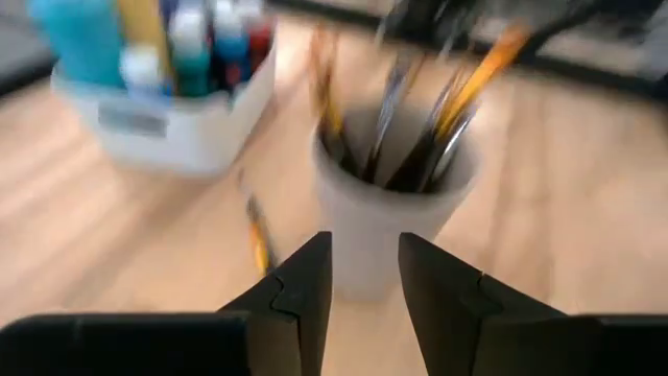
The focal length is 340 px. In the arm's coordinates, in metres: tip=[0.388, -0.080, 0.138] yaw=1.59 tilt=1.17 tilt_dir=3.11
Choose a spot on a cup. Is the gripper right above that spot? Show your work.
Cup: pixel (367, 225)
Where the gripper would land: below the picture
Error right in the picture ≈ 0.011 m
Error up in the picture ≈ 0.049 m
Picture right, in the arm's axes = (cos(yaw), sin(yaw)) = (cos(1.59), sin(1.59)) = (-0.019, 1.000)
Picture up, in the arm's axes = (-sin(yaw), cos(yaw)) = (-1.000, -0.019)
Move = error right × picture right + error up × picture up = 0.011 × (-0.019, 1.000) + 0.049 × (-1.000, -0.019) = (-0.049, 0.010) m
Target = tip + move = (0.388, -0.080) + (-0.049, 0.010) = (0.339, -0.070) m
Length of the move = √((-0.049)² + 0.010²) = 0.050 m
Lined up (within 0.02 m)? 0.050 ≥ 0.02, so no
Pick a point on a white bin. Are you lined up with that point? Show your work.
White bin: pixel (158, 125)
Where the gripper would land: below the picture
Error right in the picture ≈ -0.146 m
Error up in the picture ≈ 0.164 m
Picture right, in the arm's axes = (cos(yaw), sin(yaw)) = (cos(1.59), sin(1.59)) = (-0.019, 1.000)
Picture up, in the arm's axes = (-sin(yaw), cos(yaw)) = (-1.000, -0.019)
Move = error right × picture right + error up × picture up = -0.146 × (-0.019, 1.000) + 0.164 × (-1.000, -0.019) = (-0.161, -0.149) m
Target = tip + move = (0.388, -0.080) + (-0.161, -0.149) = (0.227, -0.229) m
Length of the move = √((-0.161)² + (-0.149)²) = 0.219 m
Lined up (within 0.02 m)? 0.219 ≥ 0.02, so no
